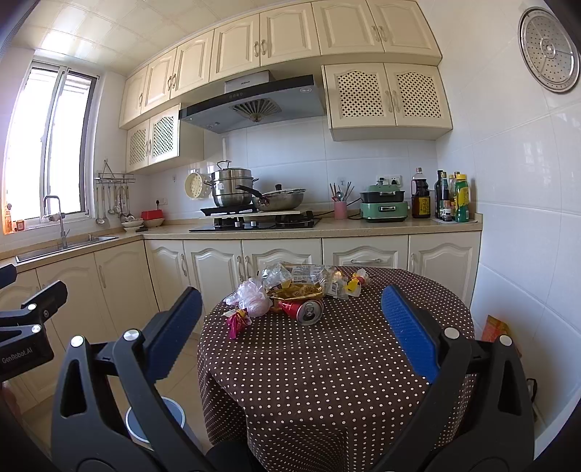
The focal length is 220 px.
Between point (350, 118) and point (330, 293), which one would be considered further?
point (350, 118)

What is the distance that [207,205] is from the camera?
70.54 inches

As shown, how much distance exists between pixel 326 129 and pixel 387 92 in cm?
52.5

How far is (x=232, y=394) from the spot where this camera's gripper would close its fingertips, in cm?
23.0

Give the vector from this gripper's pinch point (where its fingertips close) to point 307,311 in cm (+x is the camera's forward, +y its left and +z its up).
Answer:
(26.1, -2.5, -12.4)

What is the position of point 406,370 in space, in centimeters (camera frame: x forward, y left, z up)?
(23.9, -16.2, -20.9)

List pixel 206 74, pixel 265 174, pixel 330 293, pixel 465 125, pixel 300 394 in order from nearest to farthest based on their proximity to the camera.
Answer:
1. pixel 300 394
2. pixel 330 293
3. pixel 465 125
4. pixel 206 74
5. pixel 265 174

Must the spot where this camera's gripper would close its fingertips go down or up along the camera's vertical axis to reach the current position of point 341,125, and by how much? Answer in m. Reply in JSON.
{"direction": "up", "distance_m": 0.587}

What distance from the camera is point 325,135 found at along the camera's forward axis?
58.08 inches

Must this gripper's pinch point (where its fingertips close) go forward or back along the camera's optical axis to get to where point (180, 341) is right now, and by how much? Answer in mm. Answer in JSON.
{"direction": "back", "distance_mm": 48}

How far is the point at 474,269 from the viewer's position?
829 mm

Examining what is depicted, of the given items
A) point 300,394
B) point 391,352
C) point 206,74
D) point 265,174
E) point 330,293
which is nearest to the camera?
point 300,394

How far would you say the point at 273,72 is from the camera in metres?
1.180

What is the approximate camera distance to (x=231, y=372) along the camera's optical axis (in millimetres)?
265

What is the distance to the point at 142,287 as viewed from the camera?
1273mm

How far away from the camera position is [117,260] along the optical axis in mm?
1088

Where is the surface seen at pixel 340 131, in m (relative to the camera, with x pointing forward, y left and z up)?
(1.220, -0.281, 0.541)

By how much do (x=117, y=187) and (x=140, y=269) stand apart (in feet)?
2.936

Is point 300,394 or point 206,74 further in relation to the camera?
point 206,74

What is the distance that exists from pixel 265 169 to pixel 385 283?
128.6 centimetres

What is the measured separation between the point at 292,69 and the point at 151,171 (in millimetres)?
1549

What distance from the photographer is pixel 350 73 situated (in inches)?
42.55

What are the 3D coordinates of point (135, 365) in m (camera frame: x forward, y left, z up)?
(0.049, 0.052, -0.047)

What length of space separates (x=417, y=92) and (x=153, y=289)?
85.76 inches

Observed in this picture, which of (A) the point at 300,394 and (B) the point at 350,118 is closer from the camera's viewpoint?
(A) the point at 300,394

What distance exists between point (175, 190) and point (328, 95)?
5.066 ft

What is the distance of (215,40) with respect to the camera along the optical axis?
1.139 meters
